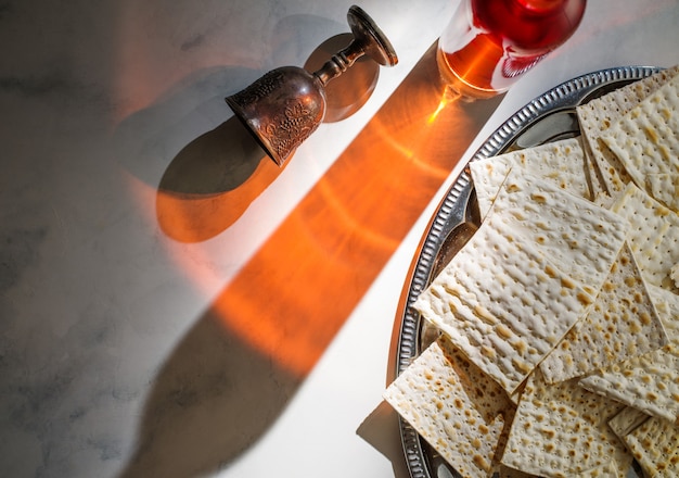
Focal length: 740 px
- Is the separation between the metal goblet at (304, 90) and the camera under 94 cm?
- yes
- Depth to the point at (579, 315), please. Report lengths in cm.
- 51.4 cm
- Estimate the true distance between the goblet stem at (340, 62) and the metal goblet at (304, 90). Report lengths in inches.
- 1.6 in
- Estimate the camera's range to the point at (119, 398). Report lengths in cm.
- 55.7 cm
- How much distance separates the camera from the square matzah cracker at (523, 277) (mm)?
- 521 mm
